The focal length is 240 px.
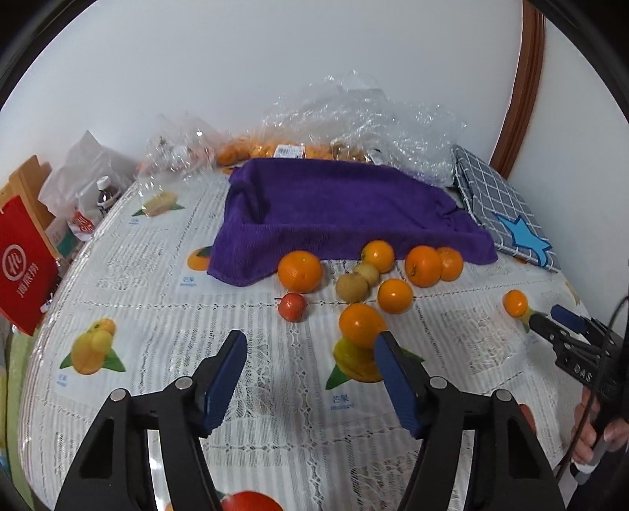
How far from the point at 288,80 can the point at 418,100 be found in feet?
1.041

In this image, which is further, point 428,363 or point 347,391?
point 428,363

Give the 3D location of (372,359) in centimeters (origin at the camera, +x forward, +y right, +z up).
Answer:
(17.7, 4.7, -6.8)

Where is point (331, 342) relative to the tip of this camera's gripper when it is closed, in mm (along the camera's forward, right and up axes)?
(58, 17, -21)

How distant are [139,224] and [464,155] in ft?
2.190

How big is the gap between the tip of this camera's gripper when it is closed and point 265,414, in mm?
70

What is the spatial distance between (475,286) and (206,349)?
0.303 m

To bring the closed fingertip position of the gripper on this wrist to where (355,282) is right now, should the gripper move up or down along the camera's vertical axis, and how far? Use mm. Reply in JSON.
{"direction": "up", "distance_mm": 26}

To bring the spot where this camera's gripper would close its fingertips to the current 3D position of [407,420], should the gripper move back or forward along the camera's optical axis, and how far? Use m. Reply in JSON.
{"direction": "back", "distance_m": 0.064}

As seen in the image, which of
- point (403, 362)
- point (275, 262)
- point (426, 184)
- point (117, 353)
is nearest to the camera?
point (403, 362)

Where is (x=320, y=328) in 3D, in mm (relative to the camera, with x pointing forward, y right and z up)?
(198, 8, -46)

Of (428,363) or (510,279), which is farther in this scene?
(510,279)

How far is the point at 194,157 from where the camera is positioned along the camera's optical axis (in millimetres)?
341

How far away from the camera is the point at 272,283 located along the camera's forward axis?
22.6cm

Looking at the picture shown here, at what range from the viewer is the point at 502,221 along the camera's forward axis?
1.193ft

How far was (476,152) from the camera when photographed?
54.7 centimetres

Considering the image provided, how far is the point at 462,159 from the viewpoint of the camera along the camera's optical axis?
1.402ft

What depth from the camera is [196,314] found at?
0.192m

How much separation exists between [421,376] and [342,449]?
0.098 meters

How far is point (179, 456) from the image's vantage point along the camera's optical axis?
0.041 meters

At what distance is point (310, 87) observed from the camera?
1.347 feet

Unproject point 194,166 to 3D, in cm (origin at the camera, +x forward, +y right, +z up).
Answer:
(34.0, -19.4, 17.6)

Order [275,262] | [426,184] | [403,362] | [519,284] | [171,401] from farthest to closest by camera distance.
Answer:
[426,184]
[519,284]
[275,262]
[403,362]
[171,401]

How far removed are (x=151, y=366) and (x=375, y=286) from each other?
8.58 inches

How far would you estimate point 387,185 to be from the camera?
405 millimetres

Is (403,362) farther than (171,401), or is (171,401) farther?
(403,362)

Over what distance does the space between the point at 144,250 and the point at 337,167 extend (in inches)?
12.91
